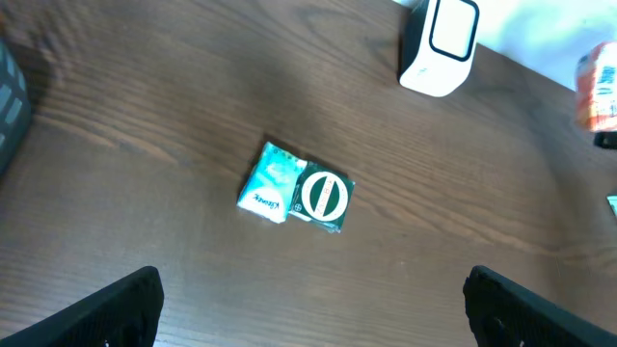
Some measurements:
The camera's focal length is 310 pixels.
Could you work out how far sideways the hand needs to shift to line up with the packet at (x=266, y=196), in centimeters?
left by 4.7 centimeters
The packet at (x=266, y=196): still ahead of the fingertips after they advance 10 centimeters in the direction they face?
yep
